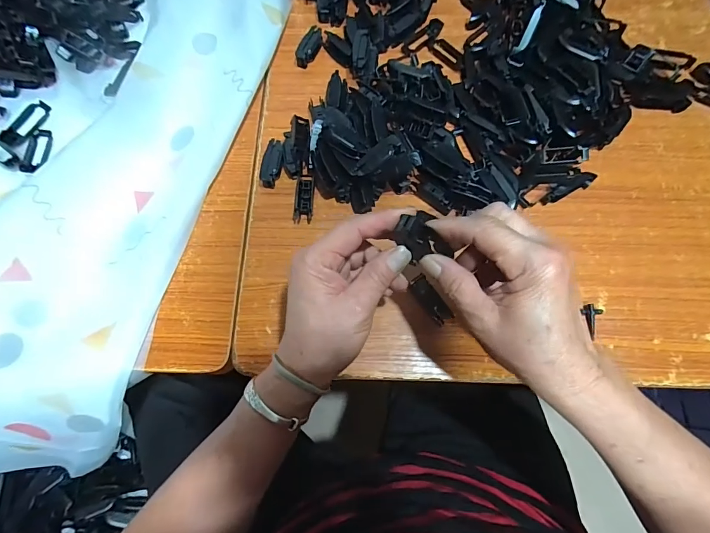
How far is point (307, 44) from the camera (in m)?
0.43
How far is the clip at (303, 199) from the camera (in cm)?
38.3
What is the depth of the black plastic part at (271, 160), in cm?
39.3
